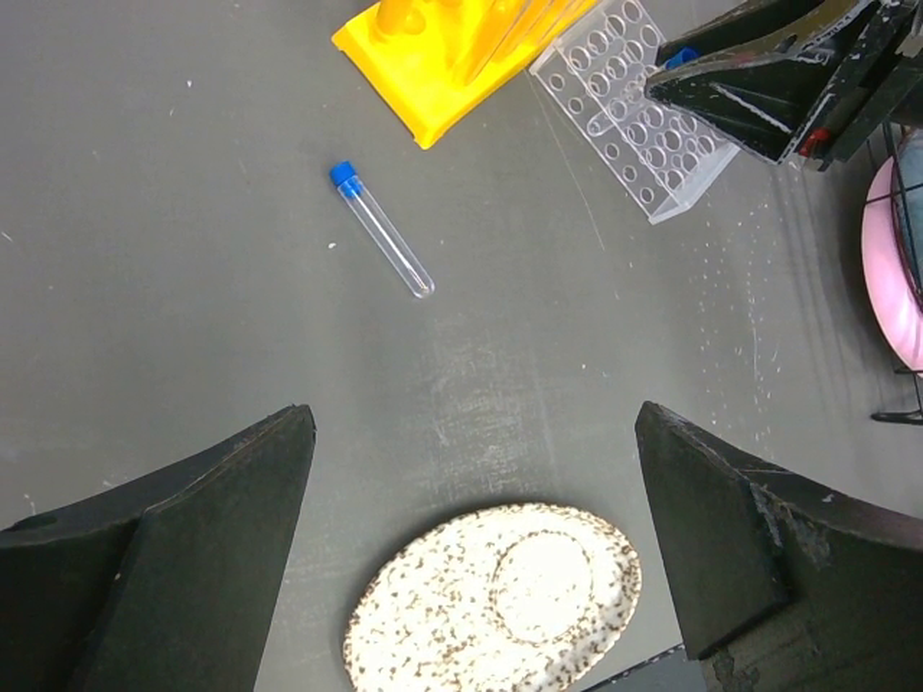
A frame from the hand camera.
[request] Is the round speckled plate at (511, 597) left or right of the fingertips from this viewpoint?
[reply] Right.
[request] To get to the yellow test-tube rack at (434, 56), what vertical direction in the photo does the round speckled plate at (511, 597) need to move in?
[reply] Up.
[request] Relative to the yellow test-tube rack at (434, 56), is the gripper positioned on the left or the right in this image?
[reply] Right.
